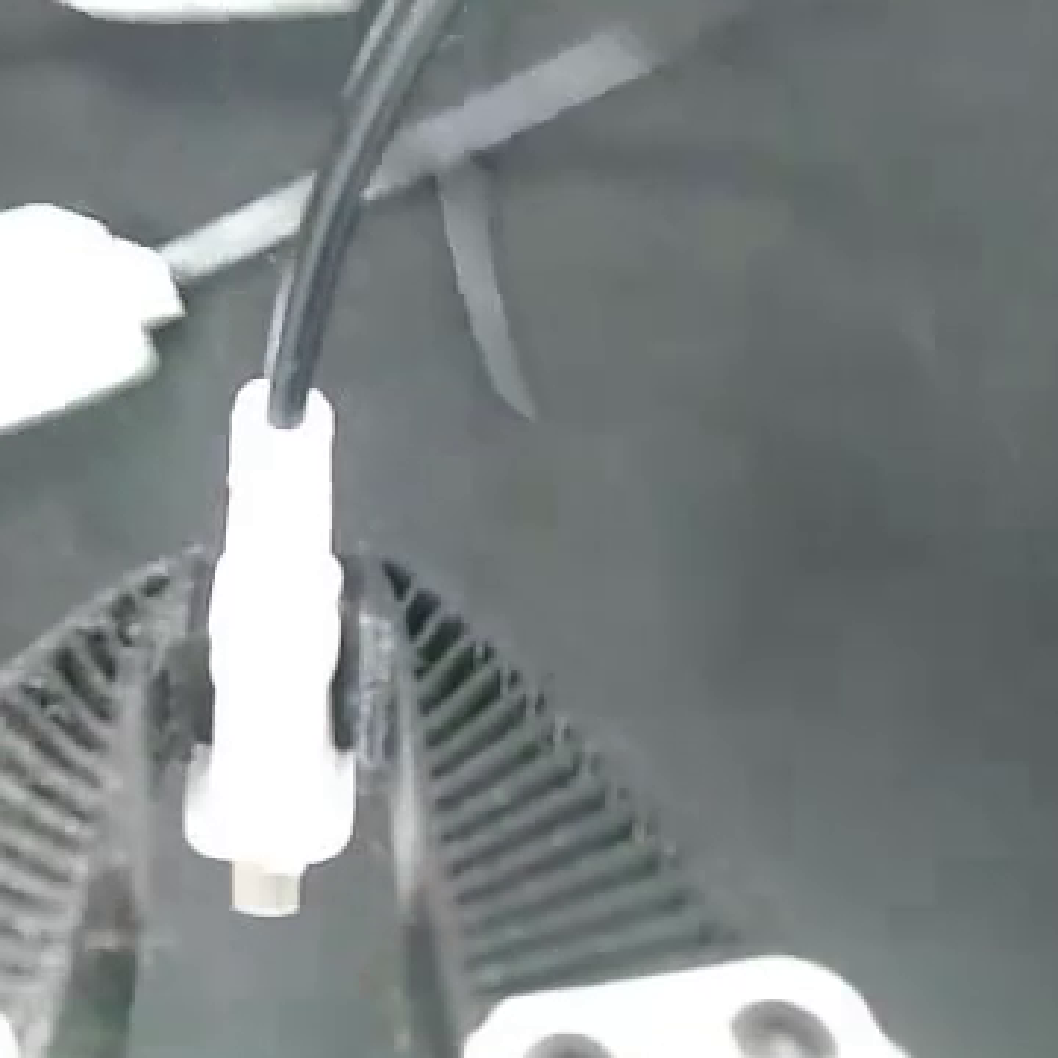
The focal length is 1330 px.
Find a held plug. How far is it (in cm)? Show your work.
Location: (277, 745)
Edges: (257, 915), (316, 389)
Apparent size = sqrt((316 - 257)^2 + (915 - 389)^2) = 529 px
True size ≈ 5.0 cm
Distance = focal length * true size / apparent size = 1330 * 5.0 / 529 = 12.6 cm
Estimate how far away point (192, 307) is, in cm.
23.6
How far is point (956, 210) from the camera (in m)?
0.233
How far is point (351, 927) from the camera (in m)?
0.235
